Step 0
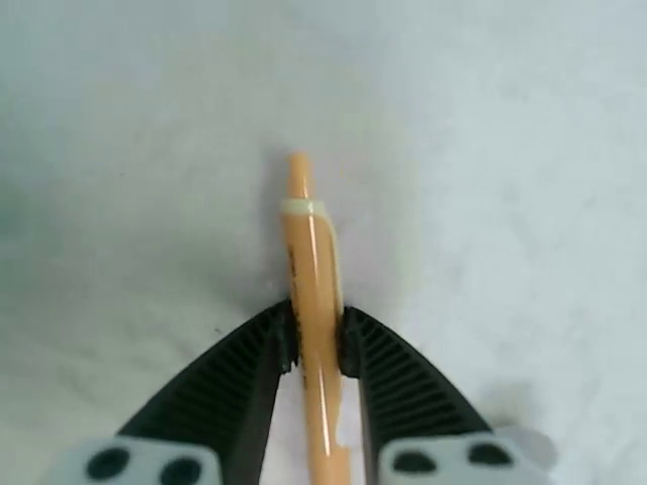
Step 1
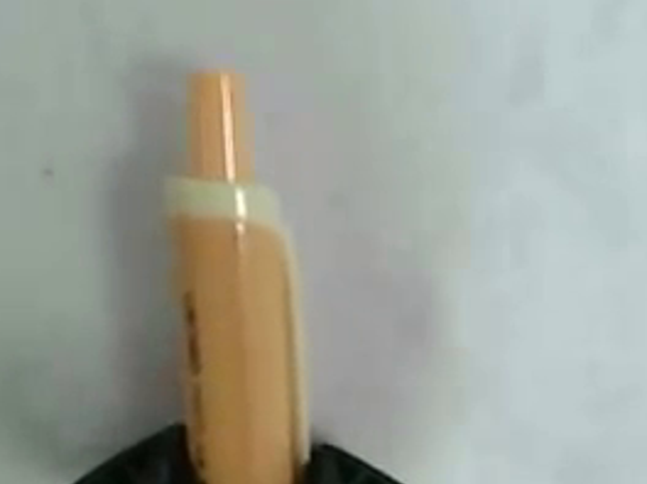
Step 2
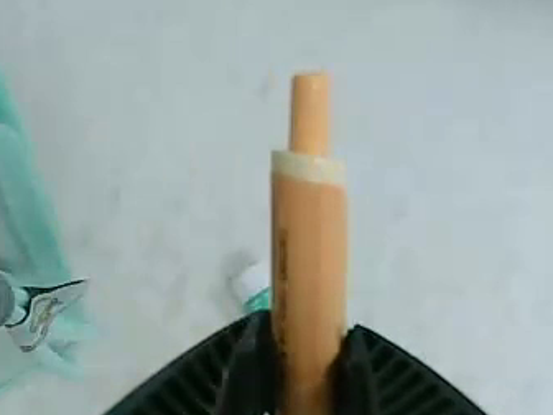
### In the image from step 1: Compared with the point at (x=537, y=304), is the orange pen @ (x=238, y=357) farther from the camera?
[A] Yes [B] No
B

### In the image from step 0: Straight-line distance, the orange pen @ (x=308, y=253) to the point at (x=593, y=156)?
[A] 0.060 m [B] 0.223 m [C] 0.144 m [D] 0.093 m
D

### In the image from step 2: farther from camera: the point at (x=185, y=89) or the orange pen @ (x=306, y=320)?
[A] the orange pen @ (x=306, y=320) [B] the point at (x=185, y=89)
B

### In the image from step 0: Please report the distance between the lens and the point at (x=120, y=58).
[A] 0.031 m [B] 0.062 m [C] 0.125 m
C

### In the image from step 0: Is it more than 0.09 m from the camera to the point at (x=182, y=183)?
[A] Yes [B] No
A

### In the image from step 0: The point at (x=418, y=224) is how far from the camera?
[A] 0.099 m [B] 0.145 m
B

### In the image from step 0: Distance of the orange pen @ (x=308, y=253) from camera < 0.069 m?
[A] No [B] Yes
A

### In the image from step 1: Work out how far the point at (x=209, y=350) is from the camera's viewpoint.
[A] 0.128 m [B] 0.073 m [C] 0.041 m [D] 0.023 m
A

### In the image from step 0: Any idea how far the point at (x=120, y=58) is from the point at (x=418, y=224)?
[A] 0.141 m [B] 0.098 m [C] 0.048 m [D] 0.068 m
B

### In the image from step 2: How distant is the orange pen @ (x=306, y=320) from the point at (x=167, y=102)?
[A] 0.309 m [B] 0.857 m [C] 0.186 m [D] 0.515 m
A

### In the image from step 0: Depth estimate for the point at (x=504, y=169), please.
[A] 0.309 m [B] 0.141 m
B

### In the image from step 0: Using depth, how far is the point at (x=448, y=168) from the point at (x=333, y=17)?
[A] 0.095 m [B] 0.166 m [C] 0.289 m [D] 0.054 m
D

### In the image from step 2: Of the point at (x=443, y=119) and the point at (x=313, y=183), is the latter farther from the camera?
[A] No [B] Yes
A

